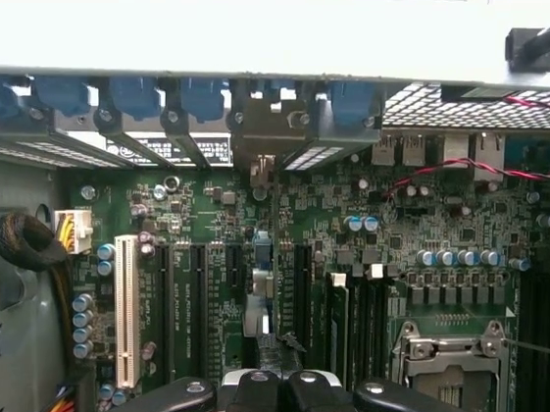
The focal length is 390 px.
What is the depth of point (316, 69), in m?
0.079
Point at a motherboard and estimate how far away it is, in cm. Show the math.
Location: (378, 267)
Edge pixels: (73, 267), (518, 282)
Size in pixels = √((518 − 73)² + (282 − 267)²) = 445 px
True size ≈ 27.2 cm
Depth = focal length × true size / size in pixels = 390 × 27.2 / 445 = 23.8 cm
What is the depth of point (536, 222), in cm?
24.0
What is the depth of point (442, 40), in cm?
8.0
